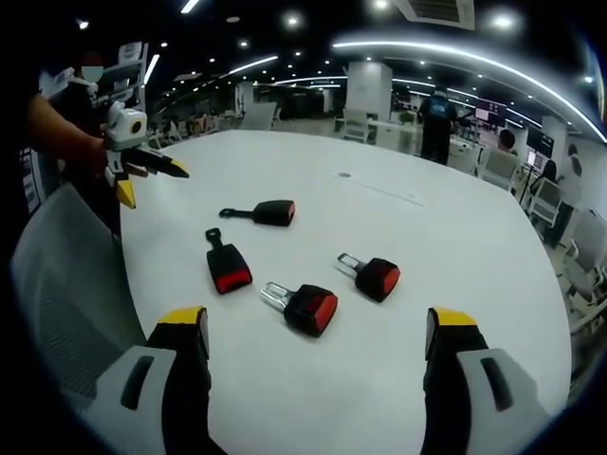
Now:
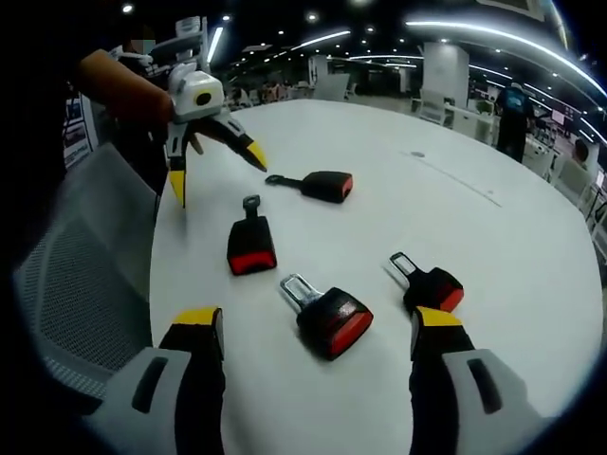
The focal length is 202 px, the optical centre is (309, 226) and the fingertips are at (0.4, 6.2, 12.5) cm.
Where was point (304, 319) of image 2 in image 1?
[290, 310]
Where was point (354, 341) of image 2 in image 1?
[329, 318]
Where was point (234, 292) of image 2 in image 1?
[224, 306]
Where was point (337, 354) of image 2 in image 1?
[320, 331]
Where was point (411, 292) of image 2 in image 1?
[359, 279]
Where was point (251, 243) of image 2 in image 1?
[228, 265]
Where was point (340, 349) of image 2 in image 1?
[321, 324]
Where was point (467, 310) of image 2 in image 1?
[407, 284]
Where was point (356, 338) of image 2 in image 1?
[330, 316]
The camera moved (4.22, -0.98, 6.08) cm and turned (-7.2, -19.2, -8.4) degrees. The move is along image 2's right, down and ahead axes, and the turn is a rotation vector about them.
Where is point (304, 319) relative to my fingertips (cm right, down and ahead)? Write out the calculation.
In image 1: (290, 310)
Lens distortion: small
Corrected for the turn = (290, 310) rotated by (7.2, 19.2, 8.4) degrees = (348, 284)
Parallax in x = 348 − 304 = 44 px
Pixels from centre = 348 − 309 = 39 px
Depth = (focal length × move right − pixels from centre × move ahead) ÷ parallax = (202 × 4.22 − 39 × 6.08) ÷ 44 = (852.44 − 237.12) ÷ 44 = 615.32 ÷ 44 = 14.0 cm
Right of the camera ≈ -0.3 cm
Down from the camera ≈ 7.0 cm
From the fingertips = (right, down, depth) − fingertips = (-0.3, 7.0, 14.0) − (0.4, 6.2, 12.5) = (-0.7, 0.8, 1.5) cm
Between the fingers? maybe
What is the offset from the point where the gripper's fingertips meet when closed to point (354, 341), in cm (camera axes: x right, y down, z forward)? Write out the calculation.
In image 1: (329, 318)
Lens distortion: too large to triangulate
Depth ≈ 14.3 cm
Right of the camera ≈ 3.7 cm
Down from the camera ≈ 9.5 cm
From the fingertips = (right, down, depth) − fingertips = (3.7, 9.5, 14.3) − (0.4, 6.2, 12.5) = (3.3, 3.3, 1.8) cm
Between the fingers? no
